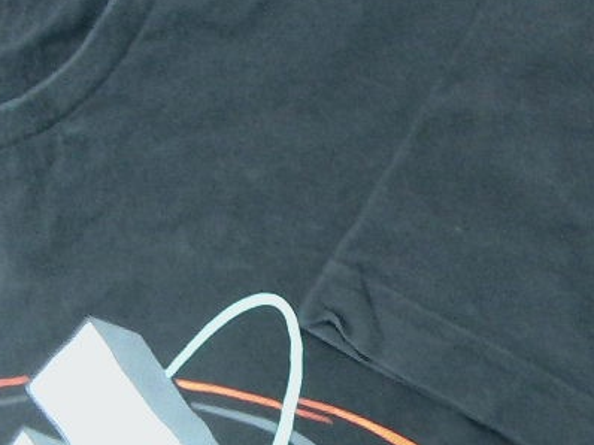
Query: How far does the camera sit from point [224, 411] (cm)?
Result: about 25cm
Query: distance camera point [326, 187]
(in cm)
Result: about 24cm
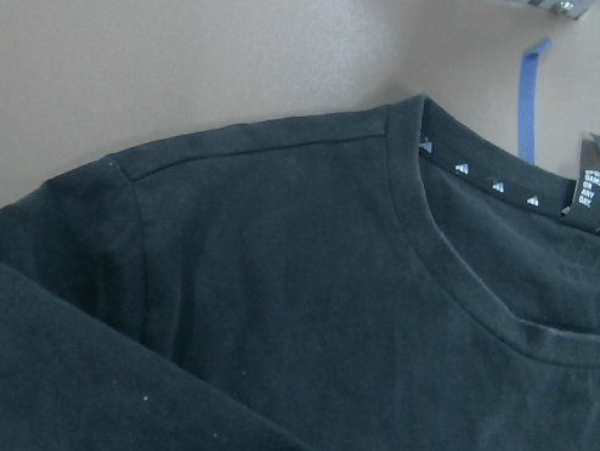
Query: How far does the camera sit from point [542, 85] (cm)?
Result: about 31cm
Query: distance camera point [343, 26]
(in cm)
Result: about 28cm
